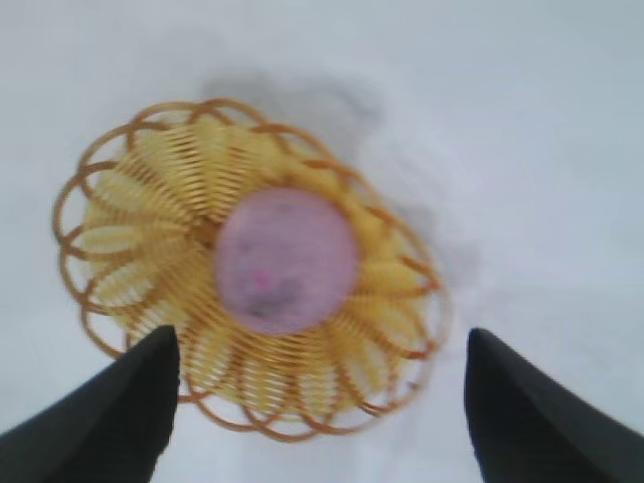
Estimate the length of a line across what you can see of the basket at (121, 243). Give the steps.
True size ≈ 21.6 cm
Opposite edges: (80, 159), (423, 386)
Size in pixels = √((423 - 80)² + (386 - 159)²) = 411 px
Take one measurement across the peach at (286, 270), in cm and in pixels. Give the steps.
True size ≈ 7.1 cm
Opposite edges: (286, 188), (286, 334)
Size in pixels = 334 - 188 = 146 px
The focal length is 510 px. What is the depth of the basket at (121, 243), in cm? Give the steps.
Distance from the camera = focal length · true size / size in pixels = 510 · 21.6 / 411 = 26.8 cm
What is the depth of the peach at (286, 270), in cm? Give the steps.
Distance from the camera = focal length · true size / size in pixels = 510 · 7.1 / 146 = 24.8 cm
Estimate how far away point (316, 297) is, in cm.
24.7
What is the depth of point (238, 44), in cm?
25.4
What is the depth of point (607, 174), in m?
0.269
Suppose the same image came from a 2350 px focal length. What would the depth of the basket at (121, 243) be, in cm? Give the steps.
Distance from the camera = focal length · true size / size in pixels = 2350 · 21.6 / 411 = 123.5 cm
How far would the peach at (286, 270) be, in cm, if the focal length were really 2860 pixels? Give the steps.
Distance from the camera = focal length · true size / size in pixels = 2860 · 7.1 / 146 = 139.1 cm
